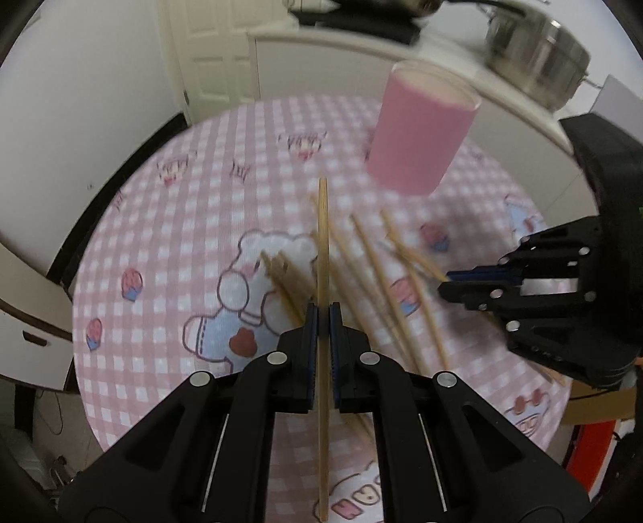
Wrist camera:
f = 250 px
Could you estimate how far the point at (300, 184) is from the camera?
(a) 10.9 centimetres
(b) 22.6 centimetres
Answer: (b) 22.6 centimetres
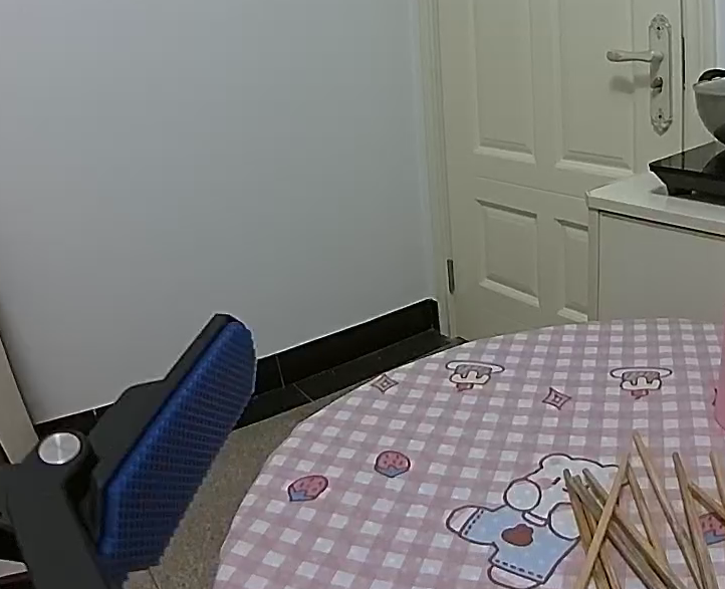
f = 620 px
Could you estimate how far the point at (373, 72) is from the camera?
(a) 54.8 centimetres
(b) 308.5 centimetres
(c) 97.5 centimetres
(d) 173.5 centimetres
Answer: (d) 173.5 centimetres
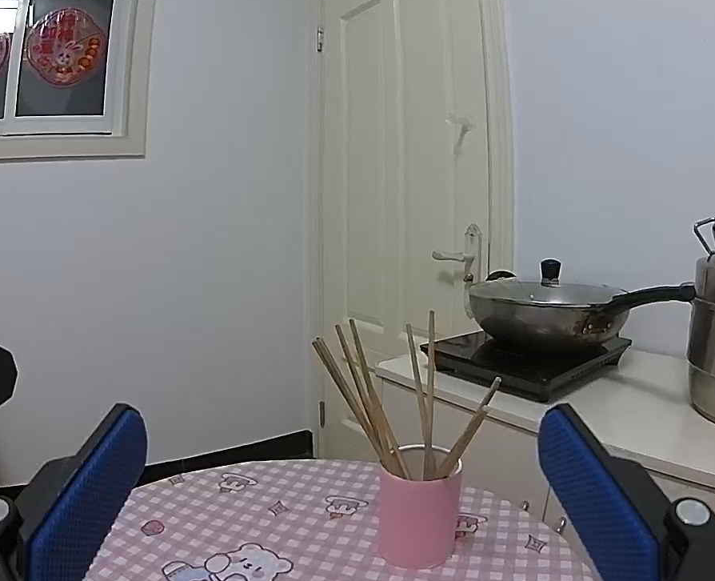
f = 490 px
Could you estimate how far the point at (261, 269) is from the camera?
(a) 324.6 centimetres
(b) 189.8 centimetres
(c) 111.0 centimetres
Answer: (b) 189.8 centimetres
